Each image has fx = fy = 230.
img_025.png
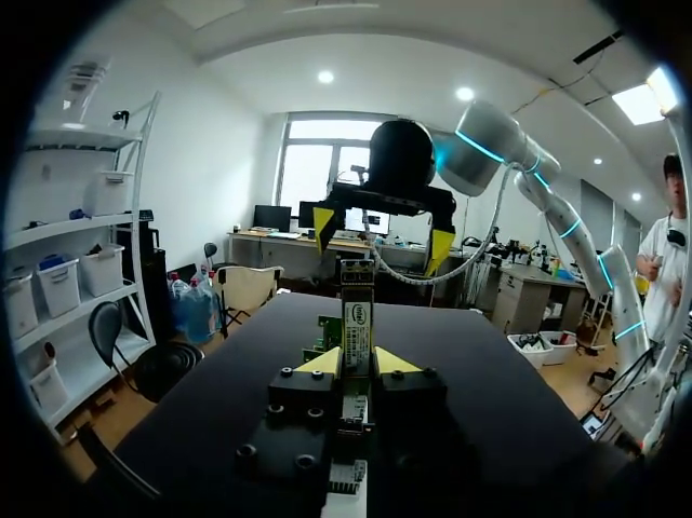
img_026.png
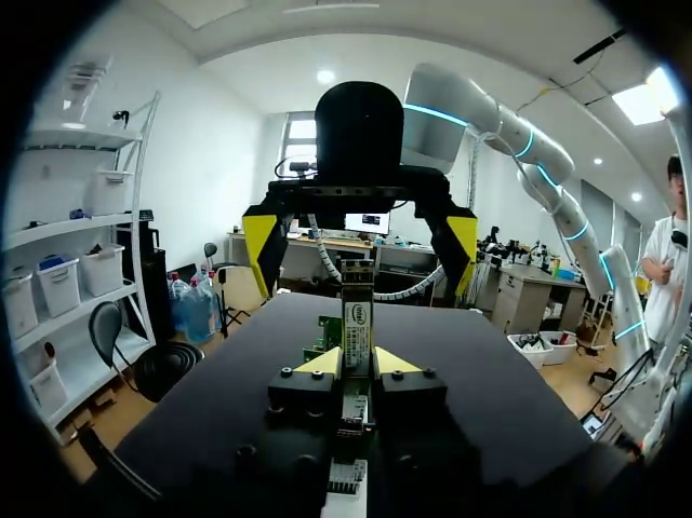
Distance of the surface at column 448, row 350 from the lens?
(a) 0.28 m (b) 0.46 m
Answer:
(b) 0.46 m
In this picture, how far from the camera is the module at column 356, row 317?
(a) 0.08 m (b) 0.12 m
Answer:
(b) 0.12 m
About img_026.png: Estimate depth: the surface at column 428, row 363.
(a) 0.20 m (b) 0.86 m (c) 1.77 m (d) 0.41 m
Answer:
(d) 0.41 m
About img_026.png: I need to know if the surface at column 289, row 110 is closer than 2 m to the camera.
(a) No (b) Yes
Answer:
(a) No
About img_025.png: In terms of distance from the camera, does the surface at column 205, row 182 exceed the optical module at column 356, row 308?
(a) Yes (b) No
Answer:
(a) Yes
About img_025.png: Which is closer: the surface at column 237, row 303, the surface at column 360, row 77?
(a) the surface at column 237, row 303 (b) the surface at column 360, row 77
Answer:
(a) the surface at column 237, row 303
